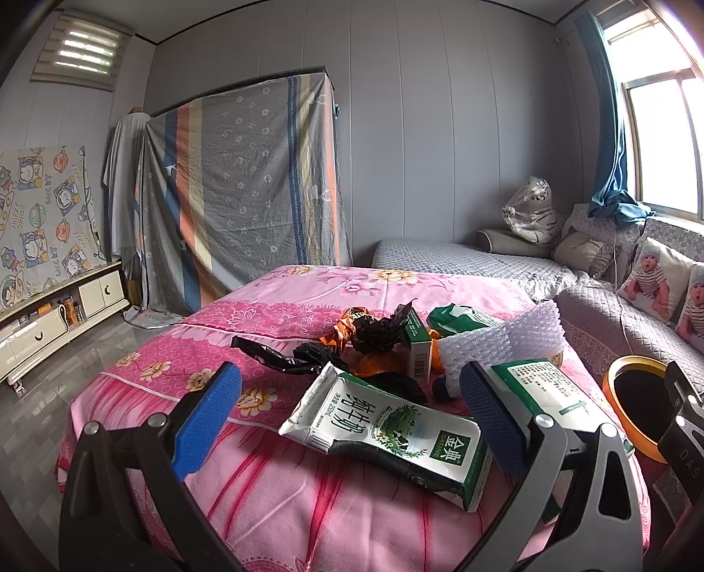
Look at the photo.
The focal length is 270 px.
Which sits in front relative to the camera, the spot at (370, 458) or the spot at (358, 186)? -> spot at (370, 458)
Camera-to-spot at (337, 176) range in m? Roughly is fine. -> 1.6
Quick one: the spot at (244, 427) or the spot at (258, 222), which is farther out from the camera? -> spot at (258, 222)
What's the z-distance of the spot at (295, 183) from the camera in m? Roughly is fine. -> 1.5
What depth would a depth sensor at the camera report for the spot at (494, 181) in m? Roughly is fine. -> 1.8
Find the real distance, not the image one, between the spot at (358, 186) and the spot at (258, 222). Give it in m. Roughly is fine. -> 0.8
